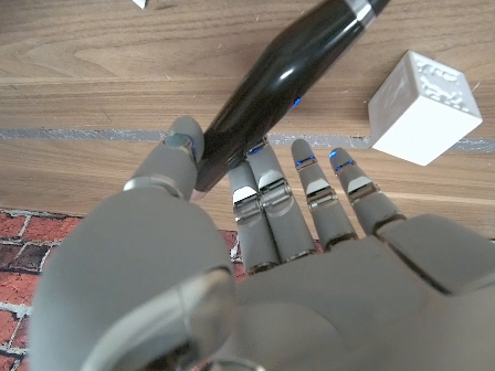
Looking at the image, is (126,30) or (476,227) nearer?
(126,30)

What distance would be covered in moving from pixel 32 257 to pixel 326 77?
2.406ft

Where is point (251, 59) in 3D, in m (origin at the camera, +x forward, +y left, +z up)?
(0.226, -0.004, 0.104)

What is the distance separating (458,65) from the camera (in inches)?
7.53

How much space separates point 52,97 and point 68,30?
0.110 m

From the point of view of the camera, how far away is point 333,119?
0.844 feet

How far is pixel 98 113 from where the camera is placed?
324 millimetres

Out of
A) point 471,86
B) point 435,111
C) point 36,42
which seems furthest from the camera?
point 36,42

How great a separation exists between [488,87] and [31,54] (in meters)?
0.436

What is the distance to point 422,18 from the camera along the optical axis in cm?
17.3

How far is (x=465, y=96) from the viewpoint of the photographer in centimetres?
17.9

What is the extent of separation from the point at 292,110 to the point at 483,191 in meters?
0.271

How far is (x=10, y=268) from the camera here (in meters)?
0.608

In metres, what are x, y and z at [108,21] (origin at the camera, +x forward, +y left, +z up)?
(0.229, 0.119, 0.130)

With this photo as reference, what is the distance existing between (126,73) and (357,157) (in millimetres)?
269

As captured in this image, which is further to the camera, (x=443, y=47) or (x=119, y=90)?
(x=119, y=90)

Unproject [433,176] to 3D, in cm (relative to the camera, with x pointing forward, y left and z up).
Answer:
(29.2, -23.4, 1.1)

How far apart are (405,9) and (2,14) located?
34.3 cm

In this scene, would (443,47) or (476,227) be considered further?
(476,227)

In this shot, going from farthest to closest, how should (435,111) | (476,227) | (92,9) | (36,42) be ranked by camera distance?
(476,227) > (36,42) > (92,9) > (435,111)

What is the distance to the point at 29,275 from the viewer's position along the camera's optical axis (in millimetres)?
588

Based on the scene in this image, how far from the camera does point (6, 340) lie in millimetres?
532

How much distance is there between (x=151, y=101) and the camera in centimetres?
29.1
